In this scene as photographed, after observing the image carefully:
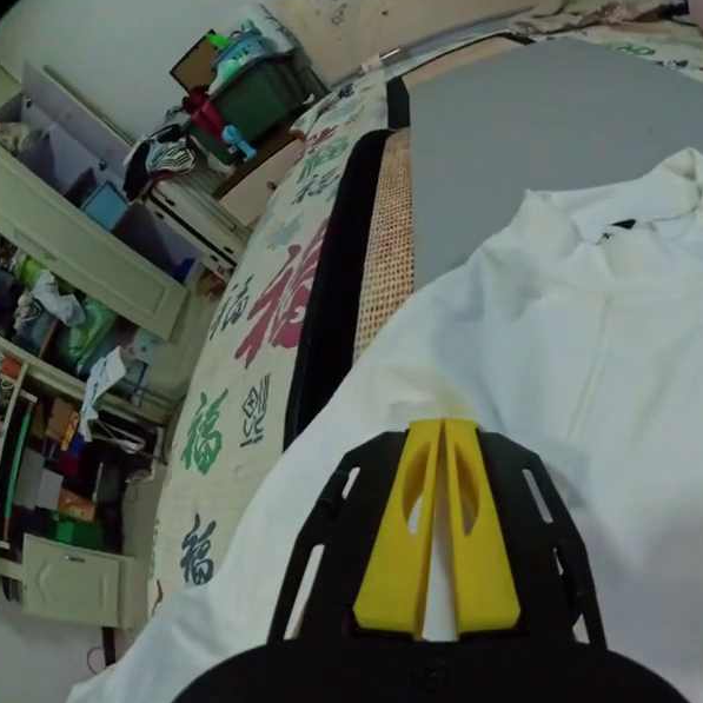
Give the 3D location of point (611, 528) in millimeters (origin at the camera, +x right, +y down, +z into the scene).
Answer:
(141, 94, 125)

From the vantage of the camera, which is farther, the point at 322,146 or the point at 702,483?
the point at 322,146

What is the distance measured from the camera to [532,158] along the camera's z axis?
38.6 centimetres

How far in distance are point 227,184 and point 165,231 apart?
1.467 metres

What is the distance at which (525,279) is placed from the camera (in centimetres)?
25.6

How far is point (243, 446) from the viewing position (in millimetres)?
451

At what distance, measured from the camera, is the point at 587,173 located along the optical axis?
308mm

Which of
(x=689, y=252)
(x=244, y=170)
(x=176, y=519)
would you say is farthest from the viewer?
(x=244, y=170)

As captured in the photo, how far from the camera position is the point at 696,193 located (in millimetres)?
183

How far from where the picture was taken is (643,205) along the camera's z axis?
0.218 metres

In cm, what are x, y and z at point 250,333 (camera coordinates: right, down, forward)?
(-18.7, -3.6, 61.6)

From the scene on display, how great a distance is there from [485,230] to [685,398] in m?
0.282

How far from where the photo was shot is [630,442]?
0.142 m

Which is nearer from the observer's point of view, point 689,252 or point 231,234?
point 689,252

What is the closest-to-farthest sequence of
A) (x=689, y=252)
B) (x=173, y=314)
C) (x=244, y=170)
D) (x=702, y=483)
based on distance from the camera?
(x=702, y=483) < (x=689, y=252) < (x=244, y=170) < (x=173, y=314)

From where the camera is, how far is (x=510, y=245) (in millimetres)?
271

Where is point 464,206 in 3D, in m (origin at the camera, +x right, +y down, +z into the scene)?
(0.136, -0.195, 0.402)

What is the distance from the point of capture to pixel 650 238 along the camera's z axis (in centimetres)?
18.9

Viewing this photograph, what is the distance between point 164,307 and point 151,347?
38.4cm

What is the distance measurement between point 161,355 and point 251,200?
146.5 centimetres

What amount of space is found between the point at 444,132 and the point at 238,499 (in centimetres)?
74.0

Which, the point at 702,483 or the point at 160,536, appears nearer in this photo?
the point at 702,483

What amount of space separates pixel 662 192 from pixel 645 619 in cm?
36.3
